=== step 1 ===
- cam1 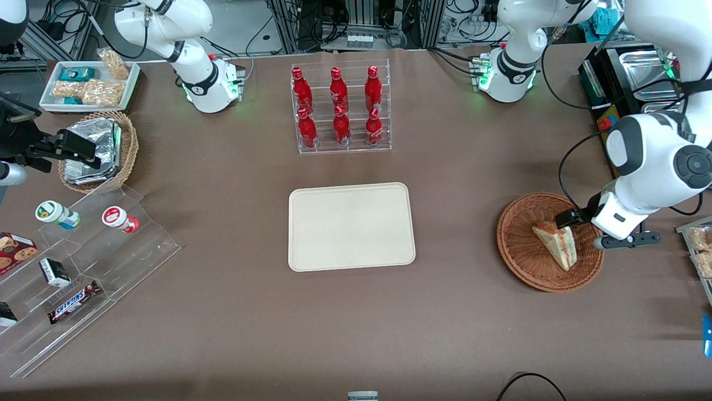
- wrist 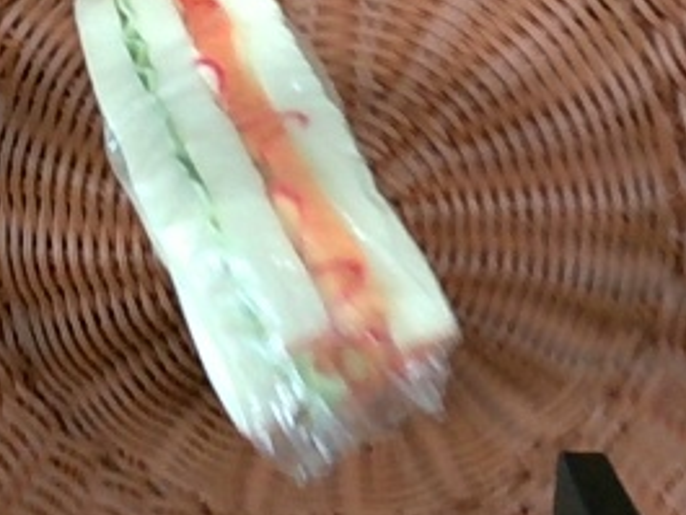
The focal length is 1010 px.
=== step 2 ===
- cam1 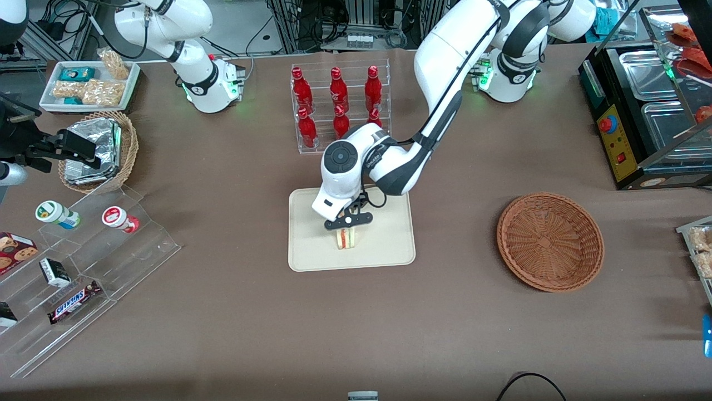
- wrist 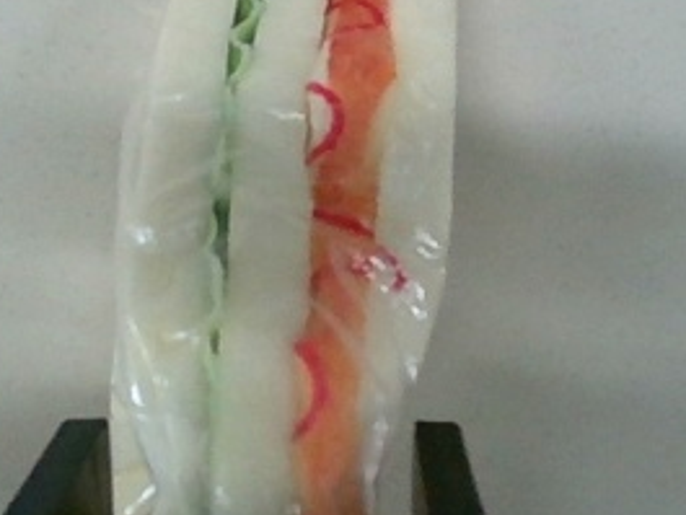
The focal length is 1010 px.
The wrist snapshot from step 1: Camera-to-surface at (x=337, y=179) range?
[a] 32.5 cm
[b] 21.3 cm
b
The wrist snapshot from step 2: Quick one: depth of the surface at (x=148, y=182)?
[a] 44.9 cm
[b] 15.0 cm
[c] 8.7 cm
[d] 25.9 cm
b
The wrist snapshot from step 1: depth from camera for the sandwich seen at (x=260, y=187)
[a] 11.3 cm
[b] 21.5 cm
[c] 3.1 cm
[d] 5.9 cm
b
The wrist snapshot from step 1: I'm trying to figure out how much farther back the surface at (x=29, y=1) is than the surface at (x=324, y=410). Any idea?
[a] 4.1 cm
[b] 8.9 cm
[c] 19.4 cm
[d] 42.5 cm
b
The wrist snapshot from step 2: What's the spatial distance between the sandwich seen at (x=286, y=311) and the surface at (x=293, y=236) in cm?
1.1 cm
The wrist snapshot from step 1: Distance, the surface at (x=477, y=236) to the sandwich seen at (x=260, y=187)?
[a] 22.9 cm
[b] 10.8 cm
b
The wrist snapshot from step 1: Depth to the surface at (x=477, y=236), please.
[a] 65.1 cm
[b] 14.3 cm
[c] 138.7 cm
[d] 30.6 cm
d
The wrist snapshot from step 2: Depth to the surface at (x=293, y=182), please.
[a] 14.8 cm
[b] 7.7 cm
a
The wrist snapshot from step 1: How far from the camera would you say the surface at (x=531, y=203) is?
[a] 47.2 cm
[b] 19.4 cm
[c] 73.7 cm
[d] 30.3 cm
d
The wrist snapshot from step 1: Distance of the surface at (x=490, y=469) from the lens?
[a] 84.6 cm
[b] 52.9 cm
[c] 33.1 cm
c
